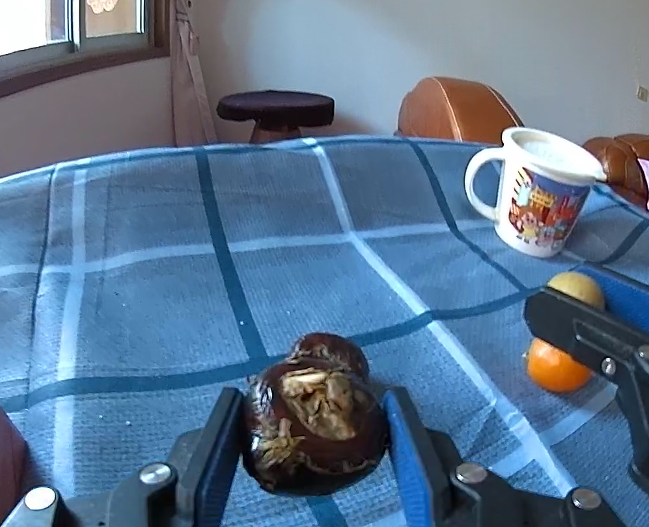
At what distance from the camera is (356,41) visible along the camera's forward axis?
205.9 cm

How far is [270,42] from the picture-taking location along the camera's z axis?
6.919 ft

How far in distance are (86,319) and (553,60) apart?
2.625 m

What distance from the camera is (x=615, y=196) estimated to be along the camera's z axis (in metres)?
0.355

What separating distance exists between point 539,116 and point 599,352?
2555 millimetres

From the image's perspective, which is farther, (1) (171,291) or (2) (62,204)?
(2) (62,204)

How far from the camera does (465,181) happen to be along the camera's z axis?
13.76 inches

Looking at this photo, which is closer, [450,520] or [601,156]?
[450,520]

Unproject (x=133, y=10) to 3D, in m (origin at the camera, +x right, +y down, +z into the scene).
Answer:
(-0.997, -1.386, 1.642)

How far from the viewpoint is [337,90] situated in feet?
7.318

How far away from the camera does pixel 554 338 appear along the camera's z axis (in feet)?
0.376

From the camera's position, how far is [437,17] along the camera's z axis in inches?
75.34

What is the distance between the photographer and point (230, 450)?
3.59 inches

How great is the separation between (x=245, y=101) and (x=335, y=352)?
6.453ft

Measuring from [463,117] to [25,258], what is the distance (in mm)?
1224

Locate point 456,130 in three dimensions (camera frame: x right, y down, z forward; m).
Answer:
(0.411, -0.420, 1.148)

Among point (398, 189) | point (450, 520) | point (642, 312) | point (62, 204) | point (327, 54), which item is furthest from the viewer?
point (327, 54)

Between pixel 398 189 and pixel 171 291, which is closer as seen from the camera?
pixel 171 291

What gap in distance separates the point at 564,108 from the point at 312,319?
101.28 inches

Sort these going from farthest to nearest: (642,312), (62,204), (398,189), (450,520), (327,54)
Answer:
(327,54) → (398,189) → (62,204) → (642,312) → (450,520)

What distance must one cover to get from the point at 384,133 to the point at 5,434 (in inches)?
95.32

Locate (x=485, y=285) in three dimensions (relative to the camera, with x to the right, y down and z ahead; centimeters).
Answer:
(12.1, 1.5, 28.2)

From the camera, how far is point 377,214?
335 mm
